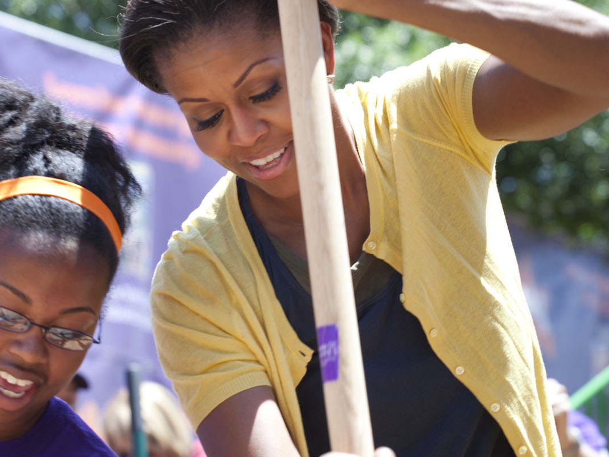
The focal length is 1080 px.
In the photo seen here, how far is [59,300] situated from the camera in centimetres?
242

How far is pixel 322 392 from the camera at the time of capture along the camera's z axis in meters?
2.13

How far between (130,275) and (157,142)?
33.2 inches

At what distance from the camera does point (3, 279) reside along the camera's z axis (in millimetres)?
2426

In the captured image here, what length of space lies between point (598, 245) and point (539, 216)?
110 centimetres

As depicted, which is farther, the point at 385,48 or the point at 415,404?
the point at 385,48

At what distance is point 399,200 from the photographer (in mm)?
2127

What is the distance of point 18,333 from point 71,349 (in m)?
0.13

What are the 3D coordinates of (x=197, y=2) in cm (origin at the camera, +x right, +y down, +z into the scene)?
(-21, -45, 211)

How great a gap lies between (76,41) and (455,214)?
432cm

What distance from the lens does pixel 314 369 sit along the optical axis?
2166 mm

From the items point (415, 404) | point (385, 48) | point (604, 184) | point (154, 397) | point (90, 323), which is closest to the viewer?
point (415, 404)

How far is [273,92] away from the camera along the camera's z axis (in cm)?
204

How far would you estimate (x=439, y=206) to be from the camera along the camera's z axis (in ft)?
6.91

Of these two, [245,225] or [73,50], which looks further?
[73,50]

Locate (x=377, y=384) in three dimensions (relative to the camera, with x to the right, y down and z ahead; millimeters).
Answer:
(139, 297, 2091)

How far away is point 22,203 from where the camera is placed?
2516 mm

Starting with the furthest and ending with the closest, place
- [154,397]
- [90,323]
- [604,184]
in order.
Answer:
[604,184]
[154,397]
[90,323]

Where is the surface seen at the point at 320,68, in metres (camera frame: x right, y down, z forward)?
(0.02, -0.26, 1.73)

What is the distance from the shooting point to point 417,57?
31.8 feet

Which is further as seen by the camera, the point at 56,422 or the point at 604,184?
the point at 604,184

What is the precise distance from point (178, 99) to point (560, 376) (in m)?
9.55

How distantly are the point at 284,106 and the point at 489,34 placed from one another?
0.45m
